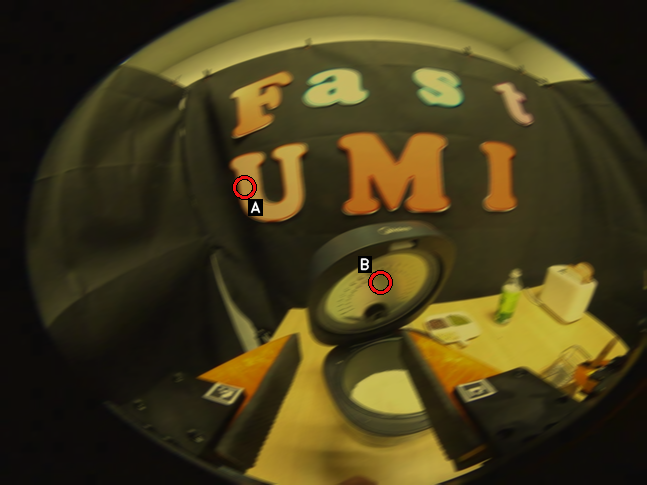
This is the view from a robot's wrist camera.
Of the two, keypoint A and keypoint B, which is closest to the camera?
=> keypoint B
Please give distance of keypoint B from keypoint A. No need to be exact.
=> around 69 cm
